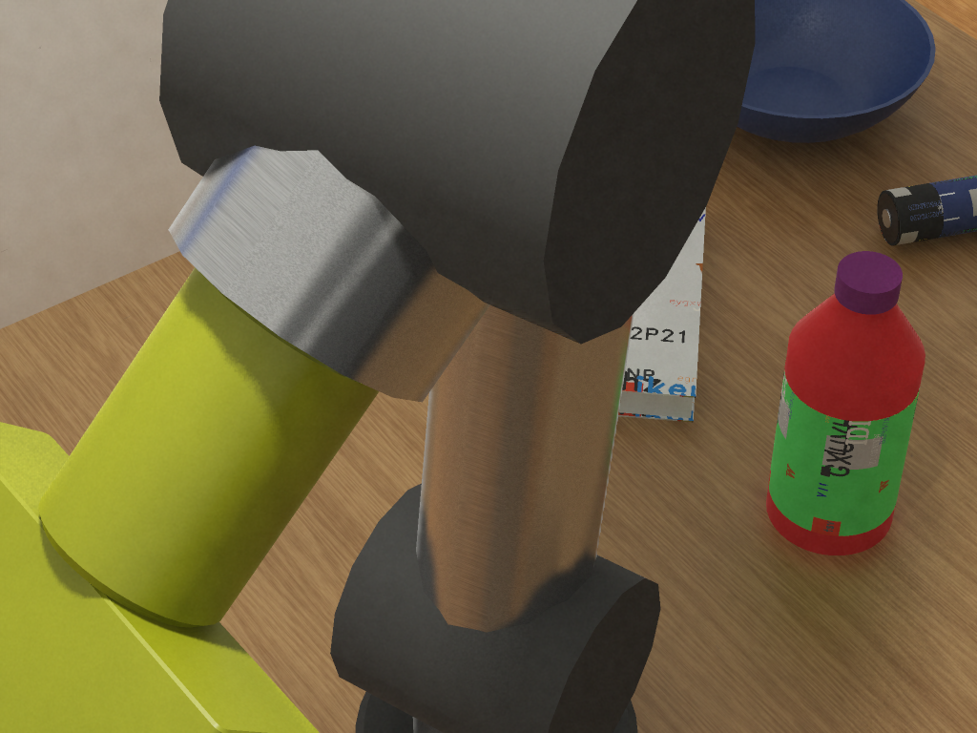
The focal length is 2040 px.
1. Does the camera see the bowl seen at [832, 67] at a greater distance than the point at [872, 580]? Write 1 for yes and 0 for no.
1
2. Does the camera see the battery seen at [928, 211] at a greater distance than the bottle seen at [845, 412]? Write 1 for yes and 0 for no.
1
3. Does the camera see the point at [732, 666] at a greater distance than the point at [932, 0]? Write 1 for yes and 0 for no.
0
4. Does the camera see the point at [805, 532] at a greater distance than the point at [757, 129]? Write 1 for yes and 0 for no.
0
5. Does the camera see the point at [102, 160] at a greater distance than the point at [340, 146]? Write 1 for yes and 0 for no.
1
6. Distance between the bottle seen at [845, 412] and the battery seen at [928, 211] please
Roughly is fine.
27 cm
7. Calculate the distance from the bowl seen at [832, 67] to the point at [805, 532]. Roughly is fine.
42 cm
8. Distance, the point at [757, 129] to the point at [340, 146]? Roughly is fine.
82 cm
